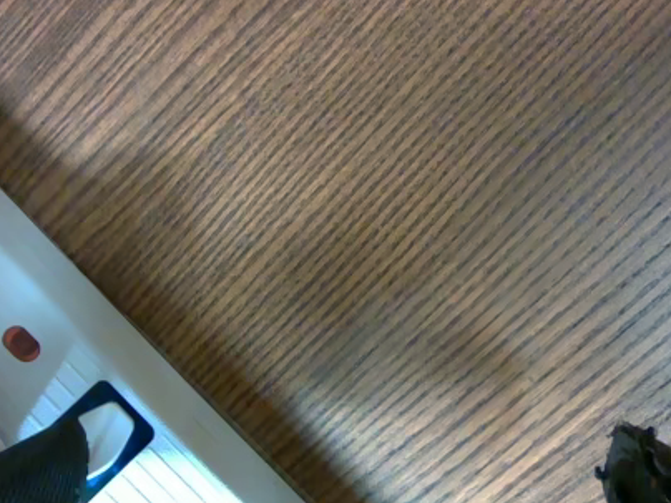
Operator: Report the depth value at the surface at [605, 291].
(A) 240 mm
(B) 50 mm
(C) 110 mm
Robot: C
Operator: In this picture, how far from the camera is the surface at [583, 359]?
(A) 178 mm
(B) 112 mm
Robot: B
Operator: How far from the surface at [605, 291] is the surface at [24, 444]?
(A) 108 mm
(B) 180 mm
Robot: A
